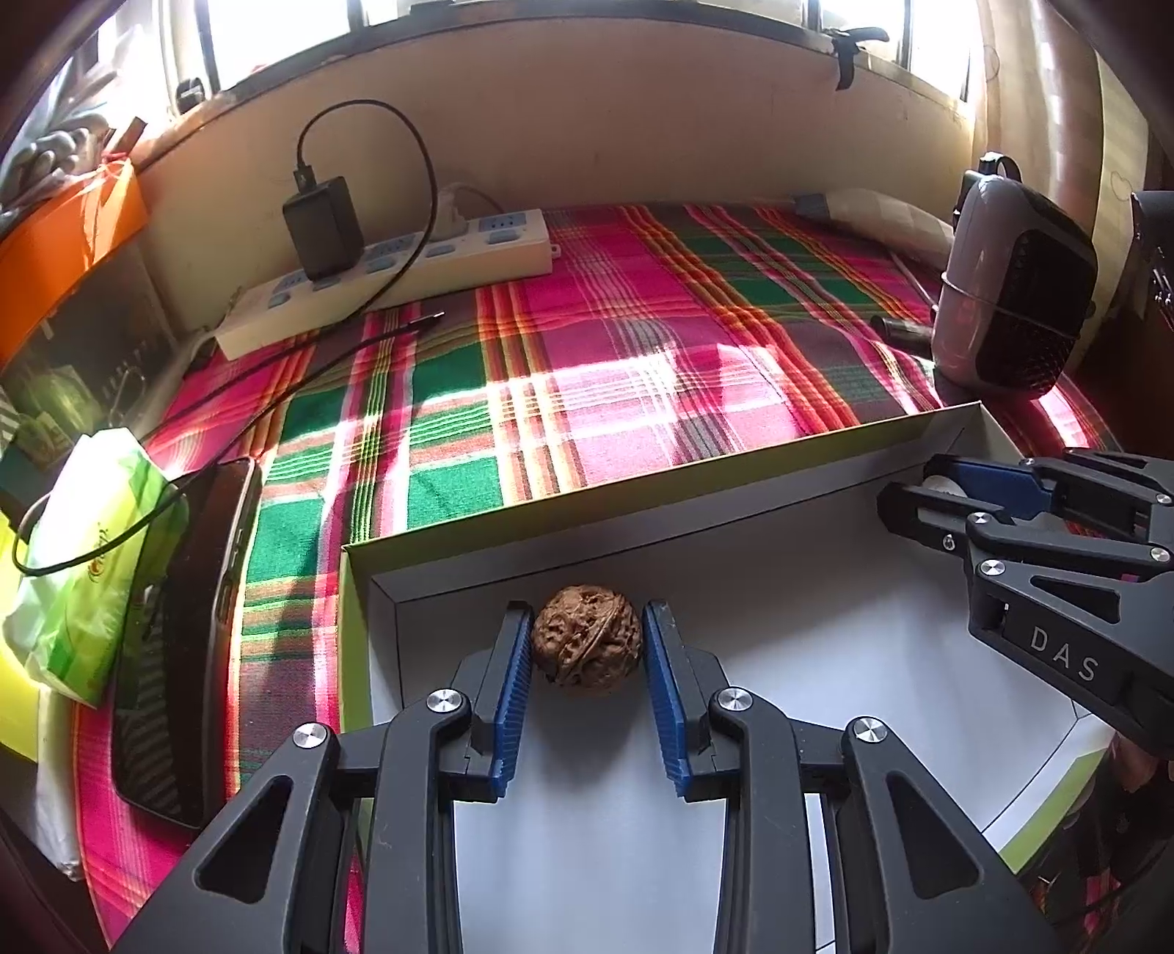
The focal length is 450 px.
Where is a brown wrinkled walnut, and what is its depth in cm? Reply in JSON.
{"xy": [585, 641], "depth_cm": 10.2}
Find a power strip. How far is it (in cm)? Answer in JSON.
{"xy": [499, 246], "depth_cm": 24.4}
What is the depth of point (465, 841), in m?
0.09
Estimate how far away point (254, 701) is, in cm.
11.3
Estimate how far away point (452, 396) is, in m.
0.19
